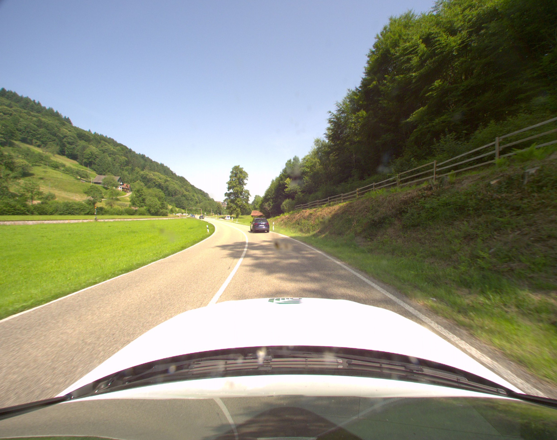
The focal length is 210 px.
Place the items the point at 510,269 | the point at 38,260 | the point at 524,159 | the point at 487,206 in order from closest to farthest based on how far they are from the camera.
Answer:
the point at 510,269
the point at 487,206
the point at 524,159
the point at 38,260

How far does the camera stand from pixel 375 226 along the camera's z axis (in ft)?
35.4

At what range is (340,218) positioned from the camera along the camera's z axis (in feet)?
53.4

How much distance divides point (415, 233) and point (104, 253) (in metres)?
22.2

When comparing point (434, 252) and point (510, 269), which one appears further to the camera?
point (434, 252)

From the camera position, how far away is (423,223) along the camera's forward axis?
788 centimetres

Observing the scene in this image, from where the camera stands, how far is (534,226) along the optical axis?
4340 mm

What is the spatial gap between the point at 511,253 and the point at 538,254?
1.40 feet

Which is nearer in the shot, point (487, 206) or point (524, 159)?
point (487, 206)

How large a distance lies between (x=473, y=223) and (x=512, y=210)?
0.82 meters

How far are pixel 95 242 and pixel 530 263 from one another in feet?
102

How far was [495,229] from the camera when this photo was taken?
5.04 meters

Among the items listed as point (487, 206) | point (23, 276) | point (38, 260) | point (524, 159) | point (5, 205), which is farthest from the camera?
point (5, 205)

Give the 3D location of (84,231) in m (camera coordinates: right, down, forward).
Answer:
(-31.05, 1.91, 32.73)

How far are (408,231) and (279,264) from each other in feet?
17.9

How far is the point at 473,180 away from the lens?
7.55 metres

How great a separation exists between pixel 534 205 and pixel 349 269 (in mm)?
4287

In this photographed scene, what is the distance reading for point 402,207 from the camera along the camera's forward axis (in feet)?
31.8

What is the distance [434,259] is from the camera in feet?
19.3

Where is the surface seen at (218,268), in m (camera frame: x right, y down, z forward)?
(-2.04, 1.55, 6.62)

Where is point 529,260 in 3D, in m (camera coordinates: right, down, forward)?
(4.65, 0.77, 3.93)

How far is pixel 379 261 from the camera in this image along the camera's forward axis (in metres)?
6.39

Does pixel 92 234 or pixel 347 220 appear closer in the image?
pixel 347 220
